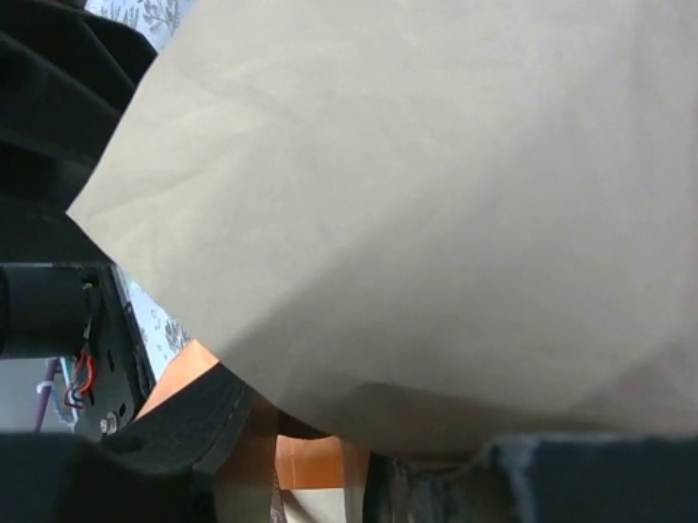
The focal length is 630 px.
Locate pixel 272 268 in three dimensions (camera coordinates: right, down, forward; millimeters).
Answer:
(-10, 1, 77)

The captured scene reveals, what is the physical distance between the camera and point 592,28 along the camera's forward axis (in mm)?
73

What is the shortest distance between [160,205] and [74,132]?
0.065 m

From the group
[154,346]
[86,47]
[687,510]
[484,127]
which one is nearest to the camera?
[687,510]

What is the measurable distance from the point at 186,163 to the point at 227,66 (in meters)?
0.014

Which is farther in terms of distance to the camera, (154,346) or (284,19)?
(154,346)

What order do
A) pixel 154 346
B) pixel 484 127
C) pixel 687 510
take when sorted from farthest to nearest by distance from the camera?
pixel 154 346 → pixel 484 127 → pixel 687 510

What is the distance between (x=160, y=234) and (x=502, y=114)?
44 millimetres

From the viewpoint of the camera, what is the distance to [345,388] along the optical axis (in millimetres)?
78

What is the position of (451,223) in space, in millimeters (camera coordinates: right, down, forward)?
(12, -5, 76)

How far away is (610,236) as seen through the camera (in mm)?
78

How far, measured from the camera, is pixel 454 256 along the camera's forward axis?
77mm

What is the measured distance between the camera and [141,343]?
384 millimetres

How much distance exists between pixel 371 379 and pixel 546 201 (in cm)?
3.0

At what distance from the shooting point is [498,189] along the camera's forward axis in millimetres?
75

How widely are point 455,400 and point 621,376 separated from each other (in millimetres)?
22

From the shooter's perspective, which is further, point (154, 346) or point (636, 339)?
point (154, 346)

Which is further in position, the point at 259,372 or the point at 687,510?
the point at 259,372

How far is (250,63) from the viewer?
0.258ft

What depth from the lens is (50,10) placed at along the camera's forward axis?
0.141 m

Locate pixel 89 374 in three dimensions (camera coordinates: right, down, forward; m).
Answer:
(-0.177, 0.077, 0.418)

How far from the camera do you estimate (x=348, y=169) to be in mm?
75

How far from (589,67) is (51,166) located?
0.122 metres
